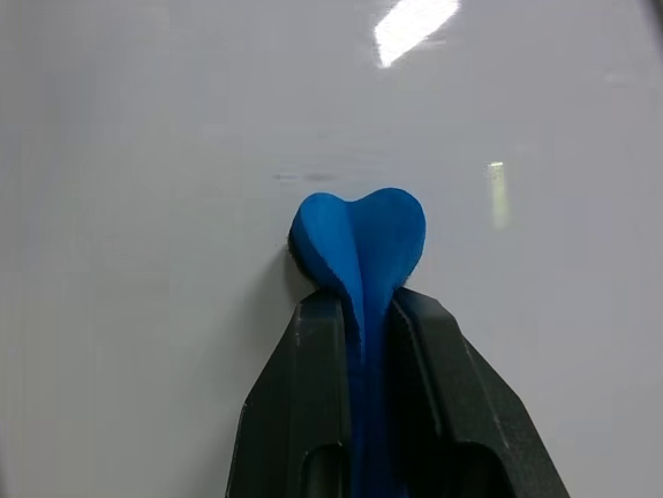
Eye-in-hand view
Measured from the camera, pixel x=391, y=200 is 105 mm away.
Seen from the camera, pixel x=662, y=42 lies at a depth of 154 mm.
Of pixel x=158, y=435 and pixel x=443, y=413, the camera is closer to pixel x=443, y=413.
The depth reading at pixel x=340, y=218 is 104 mm.
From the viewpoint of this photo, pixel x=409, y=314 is 80 mm away.
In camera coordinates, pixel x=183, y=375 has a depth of 111 mm.
